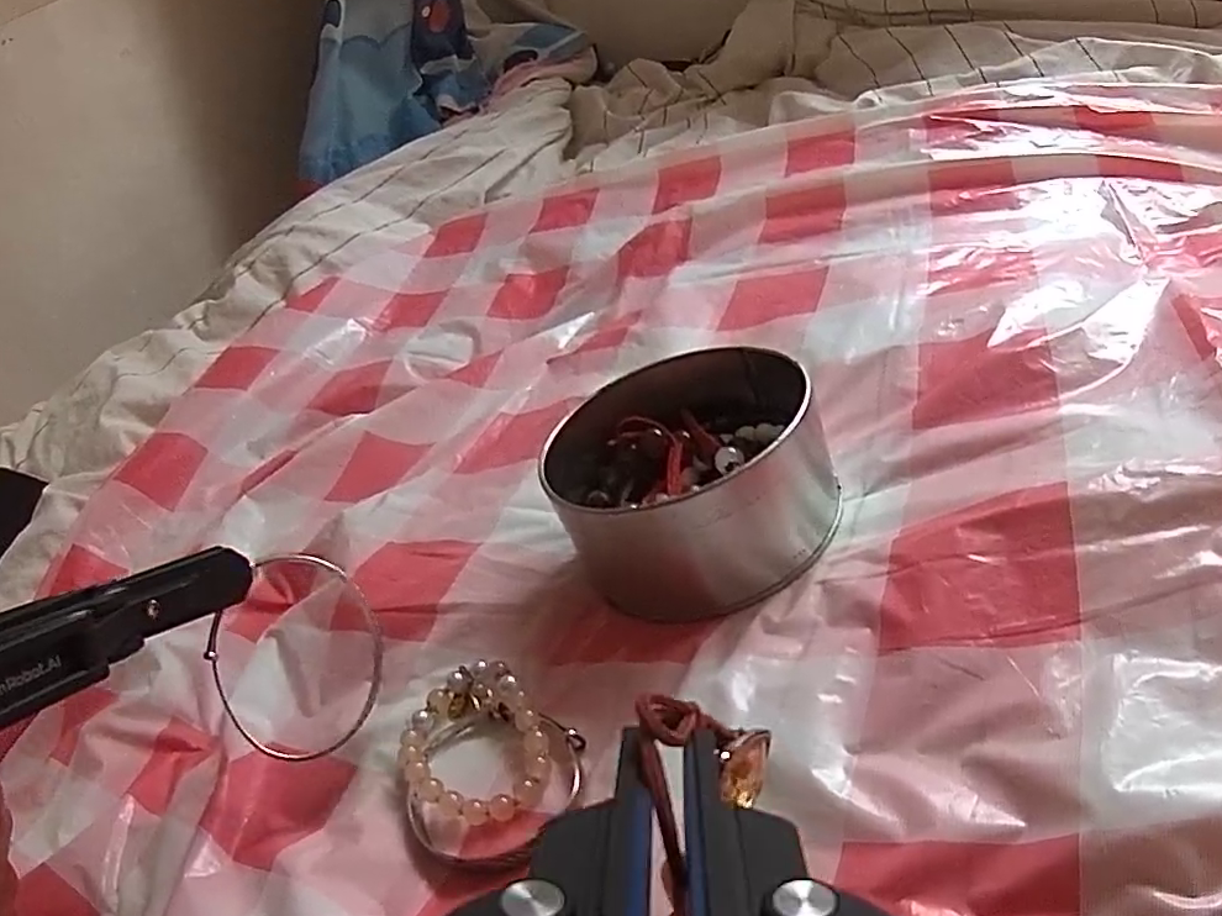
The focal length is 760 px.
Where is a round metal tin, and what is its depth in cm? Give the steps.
Location: (701, 532)
Edges: (570, 536), (824, 437)
Size in the image = √((824 − 570)² + (536 − 437)²) = 273 px
Physical size ≈ 8.8 cm
Distance = focal length × physical size ÷ size in the image = 760 × 8.8 ÷ 273 = 24.5 cm
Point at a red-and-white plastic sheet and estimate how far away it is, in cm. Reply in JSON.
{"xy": [1220, 483], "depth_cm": 16.6}
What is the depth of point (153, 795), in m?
0.273
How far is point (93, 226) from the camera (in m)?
0.680
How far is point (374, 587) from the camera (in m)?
0.301
